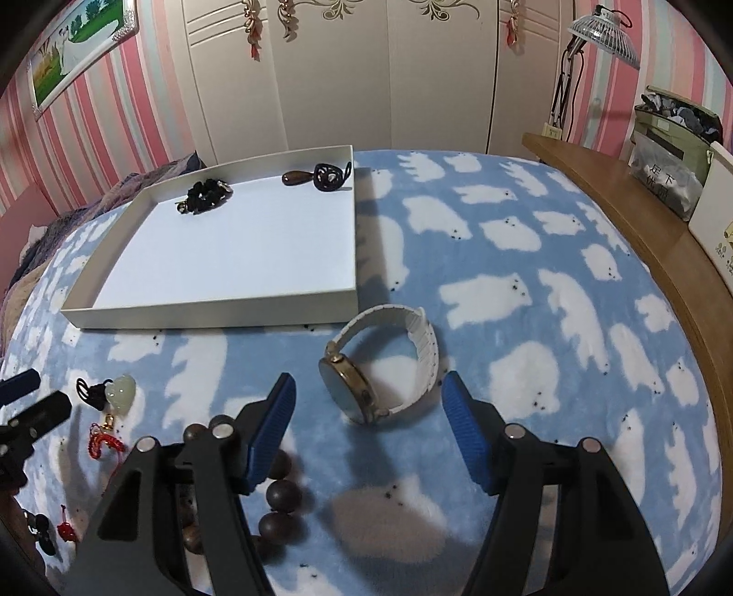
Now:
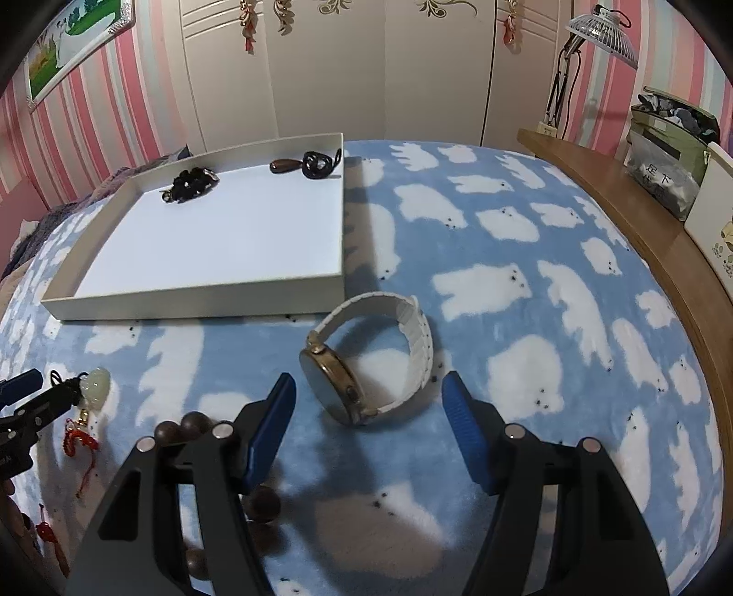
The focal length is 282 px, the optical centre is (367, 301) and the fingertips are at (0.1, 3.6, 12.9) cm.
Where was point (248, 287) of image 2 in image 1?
[270, 300]
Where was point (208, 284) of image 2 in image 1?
[229, 299]
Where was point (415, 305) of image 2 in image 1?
[422, 316]
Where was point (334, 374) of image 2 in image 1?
[351, 379]
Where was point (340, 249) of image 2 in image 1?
[353, 263]
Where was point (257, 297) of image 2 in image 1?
[277, 309]
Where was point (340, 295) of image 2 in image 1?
[354, 306]
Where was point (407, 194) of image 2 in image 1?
[414, 206]
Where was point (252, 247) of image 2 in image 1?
[268, 259]
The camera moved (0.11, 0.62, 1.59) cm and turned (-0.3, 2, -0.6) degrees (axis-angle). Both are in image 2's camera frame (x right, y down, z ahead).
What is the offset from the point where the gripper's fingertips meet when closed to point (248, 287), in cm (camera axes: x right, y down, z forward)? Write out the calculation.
In image 1: (270, 300)
Lens distortion: too large to triangulate
Estimated depth ≈ 14.8 cm
Right of the camera ≈ -6.6 cm
Down from the camera ≈ -0.8 cm
From the fingertips = (right, down, depth) − fingertips = (-6.6, -0.8, 14.8) − (0.1, 3.6, 12.9) = (-6.7, -4.4, 1.9) cm
Would the fingertips close on that exact spot? no
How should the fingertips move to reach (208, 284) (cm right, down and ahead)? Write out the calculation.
In image 1: (229, 299)
Lens distortion: too large to triangulate
Estimated depth ≈ 14.4 cm
Right of the camera ≈ -9.1 cm
Down from the camera ≈ -0.9 cm
From the fingertips = (right, down, depth) − fingertips = (-9.1, -0.9, 14.4) − (0.1, 3.6, 12.9) = (-9.2, -4.5, 1.5) cm
Would the fingertips close on that exact spot? no
